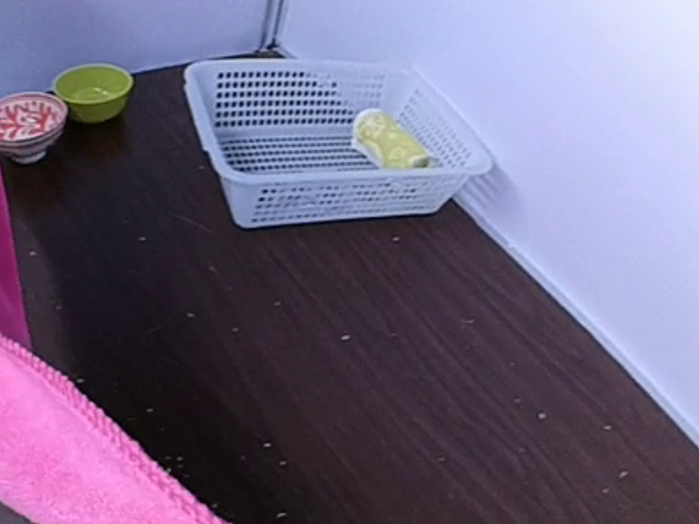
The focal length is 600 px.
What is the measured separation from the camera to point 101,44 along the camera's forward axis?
88.7 centimetres

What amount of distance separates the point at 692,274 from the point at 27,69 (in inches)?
38.48

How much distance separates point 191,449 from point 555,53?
1.962 feet

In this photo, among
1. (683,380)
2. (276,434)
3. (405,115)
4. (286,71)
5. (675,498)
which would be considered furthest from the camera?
(405,115)

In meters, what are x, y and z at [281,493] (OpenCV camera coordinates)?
(-0.057, 0.193, 0.474)

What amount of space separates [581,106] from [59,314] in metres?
0.626

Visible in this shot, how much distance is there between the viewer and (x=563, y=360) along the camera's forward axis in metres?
0.655

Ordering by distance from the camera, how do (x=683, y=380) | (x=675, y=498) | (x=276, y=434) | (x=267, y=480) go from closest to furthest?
(x=267, y=480), (x=276, y=434), (x=675, y=498), (x=683, y=380)

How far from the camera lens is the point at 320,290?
0.646 meters

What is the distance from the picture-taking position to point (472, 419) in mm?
570

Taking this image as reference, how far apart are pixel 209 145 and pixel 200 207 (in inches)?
4.24

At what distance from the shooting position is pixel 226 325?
58.4 cm

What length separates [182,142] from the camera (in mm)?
780

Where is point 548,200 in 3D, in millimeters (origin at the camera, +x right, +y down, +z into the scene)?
(256, -82, 743)

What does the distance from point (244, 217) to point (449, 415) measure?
1.017ft

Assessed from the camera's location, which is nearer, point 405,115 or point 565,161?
point 565,161

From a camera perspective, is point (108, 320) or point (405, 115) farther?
point (405, 115)

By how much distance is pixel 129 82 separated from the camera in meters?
0.779

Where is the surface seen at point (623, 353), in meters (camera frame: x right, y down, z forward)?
(0.347, 0.112, 0.696)

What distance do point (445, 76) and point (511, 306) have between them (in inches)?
13.48

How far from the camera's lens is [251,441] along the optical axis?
0.501m

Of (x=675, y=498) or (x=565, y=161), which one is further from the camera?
(x=565, y=161)

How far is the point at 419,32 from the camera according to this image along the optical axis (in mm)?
830
